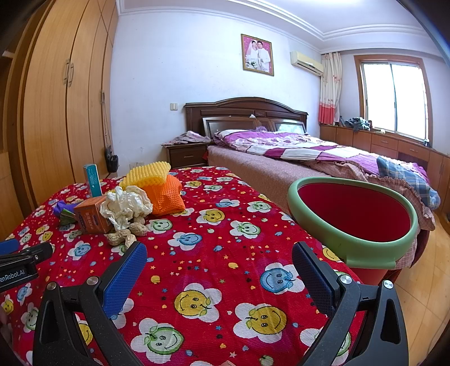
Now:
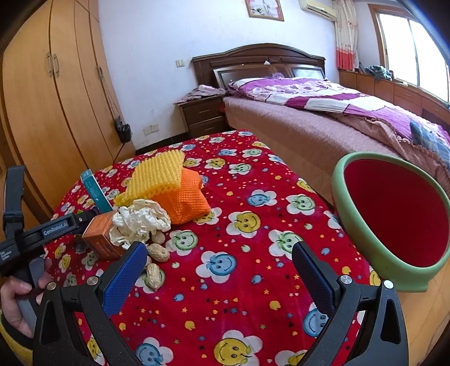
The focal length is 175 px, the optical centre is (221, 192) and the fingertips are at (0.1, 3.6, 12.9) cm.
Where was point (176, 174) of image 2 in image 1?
[164, 173]
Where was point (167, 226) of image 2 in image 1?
[149, 209]
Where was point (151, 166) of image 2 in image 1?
[144, 169]
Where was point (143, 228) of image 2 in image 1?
[130, 207]
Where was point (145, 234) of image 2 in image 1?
[130, 212]
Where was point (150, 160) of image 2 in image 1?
[143, 166]
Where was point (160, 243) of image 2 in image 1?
[140, 223]
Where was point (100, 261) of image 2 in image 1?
[83, 235]
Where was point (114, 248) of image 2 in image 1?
[101, 220]
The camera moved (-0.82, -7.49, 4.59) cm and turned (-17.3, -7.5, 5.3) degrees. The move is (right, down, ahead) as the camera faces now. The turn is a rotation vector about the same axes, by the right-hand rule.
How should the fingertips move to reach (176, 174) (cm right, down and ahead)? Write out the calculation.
Same point in image 1: (164, 173)
Lens distortion: small
Without the rotation = (164, 173) rotated by (17.3, 7.5, -5.3) degrees = (181, 122)
Shift in y = 122 − 174 = -52 px
Pixels from centre = 122 − 192 = -70 px
Depth = (focal length × move down − pixels from centre × move ahead) / shift = (175 × (-7.49) − (-70) × 4.59) / (-52) = (-1310.75 − (-321.3)) / (-52) = -989.45 / (-52) = 19.0 cm
Right of the camera = (x − centre x) × depth / focal length = (176 − 221) × 19.0 / 175 = -4.9 cm
Down from the camera = (y − centre y) × depth / focal length = (174 − 192) × 19.0 / 175 = -2.0 cm
From the fingertips = (right, down, depth) − fingertips = (-4.9, -2.0, 19.0) − (0.1, 3.6, 12.9) = (-5.0, -5.6, 6.1) cm
Would the fingertips close on that exact spot? no
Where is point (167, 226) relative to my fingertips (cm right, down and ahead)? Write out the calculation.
Same point in image 1: (149, 209)
Lens distortion: small
Without the rotation = (149, 209) rotated by (17.3, 7.5, -5.3) degrees = (173, 161)
Shift in y = 161 − 226 = -65 px
Pixels from centre = 161 − 192 = -31 px
Depth = (focal length × move down − pixels from centre × move ahead) / shift = (175 × (-7.49) − (-31) × 4.59) / (-65) = (-1310.75 − (-142.29)) / (-65) = -1168.46 / (-65) = 18.0 cm
Right of the camera ≈ -5.8 cm
Down from the camera ≈ 3.6 cm
From the fingertips = (right, down, depth) − fingertips = (-5.8, 3.6, 18.0) − (0.1, 3.6, 12.9) = (-5.9, 0.0, 5.1) cm
Would the fingertips close on that exact spot? no
